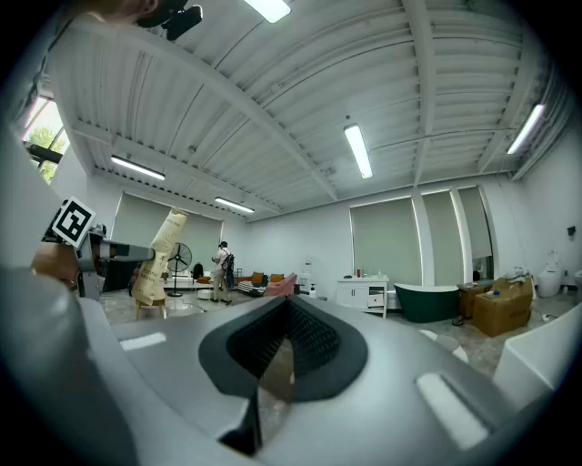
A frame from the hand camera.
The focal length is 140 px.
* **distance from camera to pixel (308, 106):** 4.3 ft
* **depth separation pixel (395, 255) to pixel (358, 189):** 1.7 ft
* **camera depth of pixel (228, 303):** 9.4 ft
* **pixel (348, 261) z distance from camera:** 10.0 ft
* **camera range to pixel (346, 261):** 10.1 ft
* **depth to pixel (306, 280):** 10.4 ft
